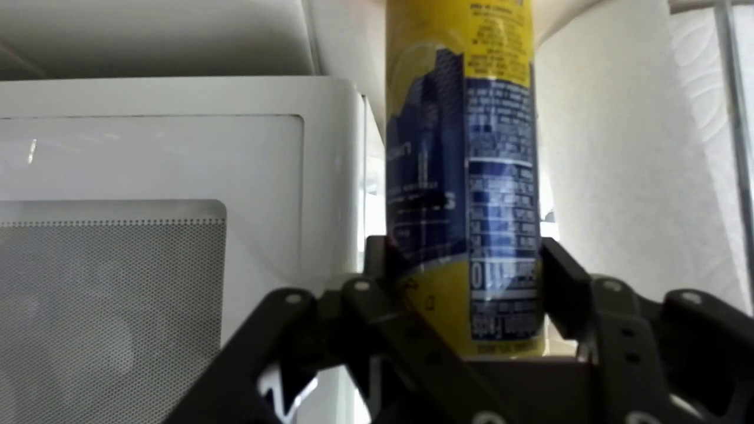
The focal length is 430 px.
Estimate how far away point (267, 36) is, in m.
0.205
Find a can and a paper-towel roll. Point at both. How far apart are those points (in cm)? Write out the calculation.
Can: at (459, 170), depth ~ 13.7 cm
Paper-towel roll: at (624, 147), depth ~ 16.7 cm
Gap in the image plane ~ 7.0 cm
Depth gap = 16.7 - 13.7 = 3.0 cm
Distance = sqrt(gap in the image plane**2 + depth gap**2) = sqrt(7.0**2 + 3.0**2) = 7.6 cm
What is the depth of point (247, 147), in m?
0.200
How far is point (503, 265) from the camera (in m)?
0.133
